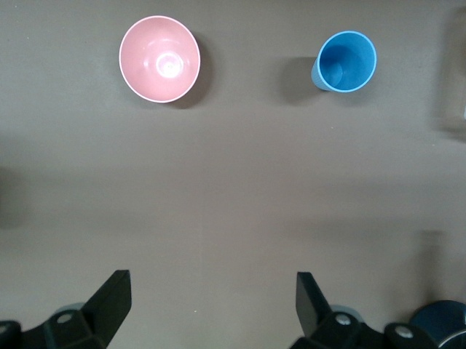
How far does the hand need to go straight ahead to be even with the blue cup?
33.3 centimetres
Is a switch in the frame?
no
